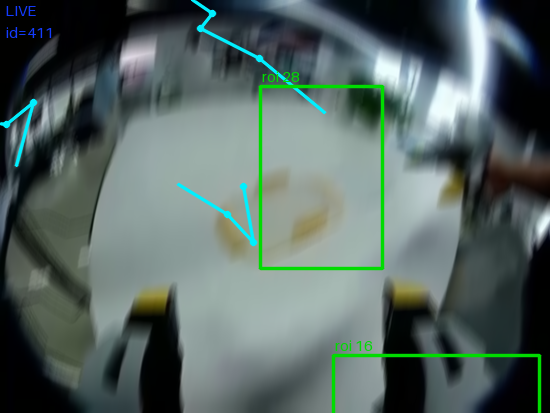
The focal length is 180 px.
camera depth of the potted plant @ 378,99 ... 0.63 m
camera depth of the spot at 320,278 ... 0.21 m
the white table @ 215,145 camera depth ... 0.42 m
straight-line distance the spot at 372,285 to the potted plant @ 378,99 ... 0.79 m
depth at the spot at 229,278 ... 0.19 m
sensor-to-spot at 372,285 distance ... 0.21 m
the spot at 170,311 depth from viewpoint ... 0.07 m
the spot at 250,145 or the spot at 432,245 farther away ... The spot at 250,145
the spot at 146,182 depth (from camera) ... 0.29 m
